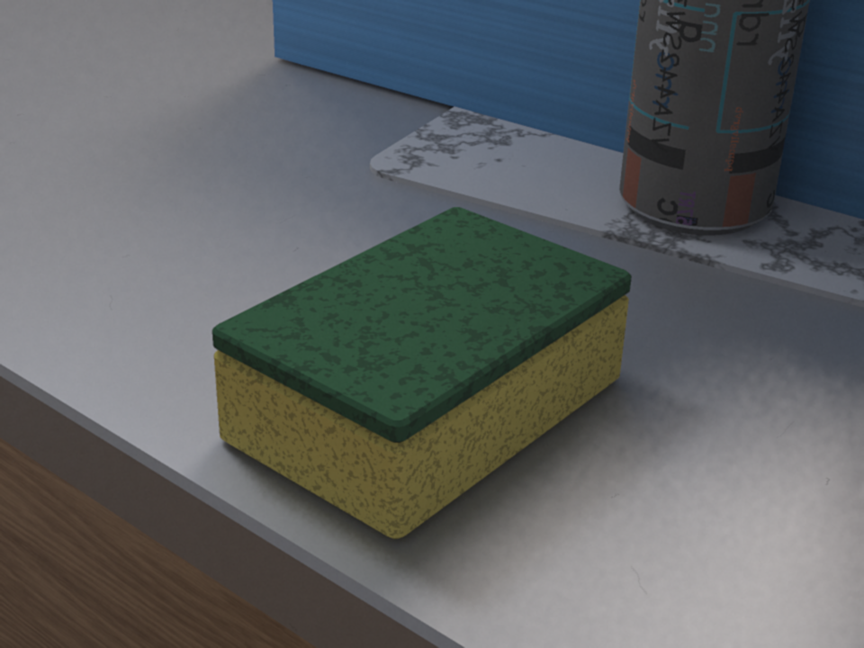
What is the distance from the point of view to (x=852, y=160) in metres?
0.44

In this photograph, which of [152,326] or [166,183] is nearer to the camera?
[152,326]

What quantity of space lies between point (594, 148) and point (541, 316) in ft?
0.63

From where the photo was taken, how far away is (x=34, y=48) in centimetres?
58.4

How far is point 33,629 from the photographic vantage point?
1191mm

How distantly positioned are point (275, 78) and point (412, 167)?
11.4 centimetres

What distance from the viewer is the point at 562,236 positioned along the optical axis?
43.3cm

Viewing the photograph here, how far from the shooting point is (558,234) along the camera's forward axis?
1.424 feet

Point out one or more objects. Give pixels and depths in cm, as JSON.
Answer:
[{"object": "sponge", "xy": [419, 364], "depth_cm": 29.8}]

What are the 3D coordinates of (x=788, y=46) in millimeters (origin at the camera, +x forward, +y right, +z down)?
(401, 112, -87)

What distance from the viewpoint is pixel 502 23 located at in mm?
498

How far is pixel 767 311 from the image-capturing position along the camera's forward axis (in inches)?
15.44

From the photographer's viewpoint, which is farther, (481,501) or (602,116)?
(602,116)

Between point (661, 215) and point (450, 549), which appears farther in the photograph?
point (661, 215)

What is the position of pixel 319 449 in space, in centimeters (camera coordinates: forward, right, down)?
(29.9, -2.6, 2.9)

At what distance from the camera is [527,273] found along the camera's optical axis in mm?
338

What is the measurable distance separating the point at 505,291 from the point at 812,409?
3.60 inches

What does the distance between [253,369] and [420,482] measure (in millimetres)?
50
